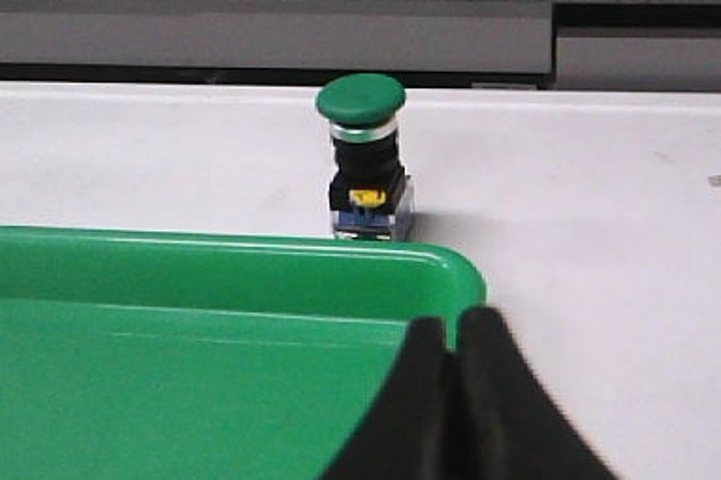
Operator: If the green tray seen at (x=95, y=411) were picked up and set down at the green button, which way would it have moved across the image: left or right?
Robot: right
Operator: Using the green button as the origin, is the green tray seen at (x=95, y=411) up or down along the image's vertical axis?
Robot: down
